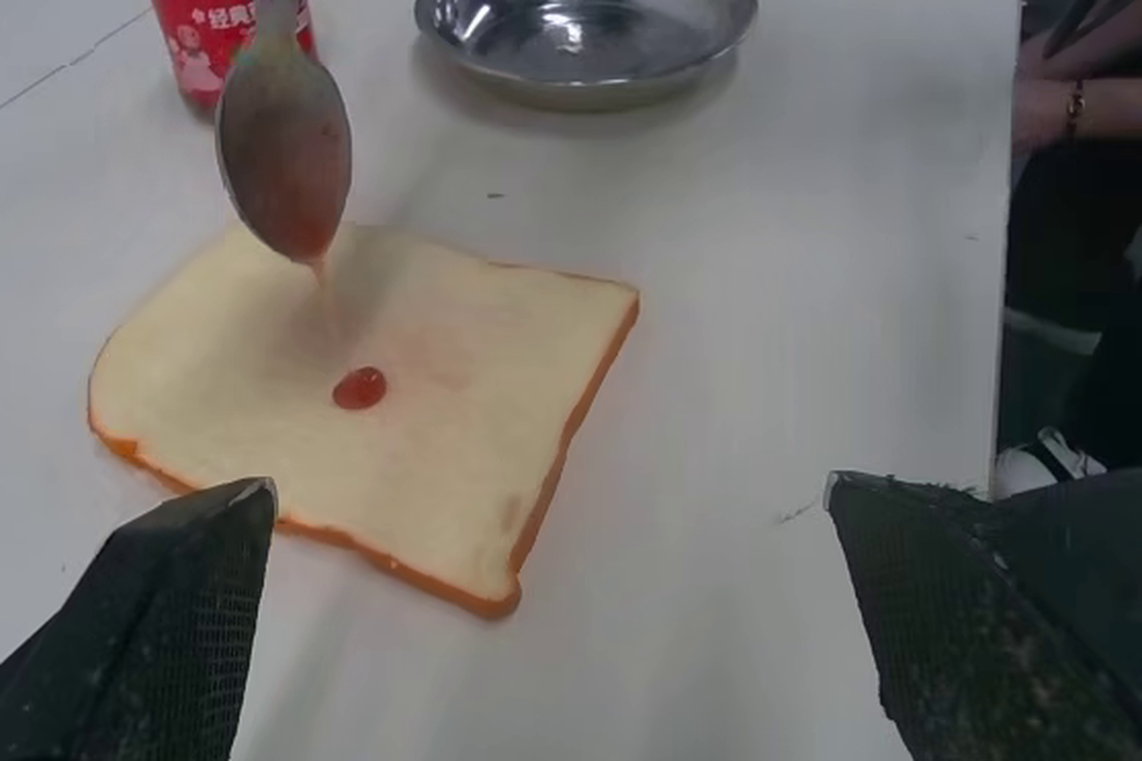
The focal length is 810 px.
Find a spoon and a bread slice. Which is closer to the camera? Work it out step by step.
Spoon: pixel (287, 129), depth ≈ 17.6 cm
Bread slice: pixel (377, 406), depth ≈ 22.7 cm
Compare the depths: 17.6 < 22.7
Closer: spoon
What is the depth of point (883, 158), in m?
0.304
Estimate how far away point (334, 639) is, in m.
0.188
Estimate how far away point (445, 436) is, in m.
0.218
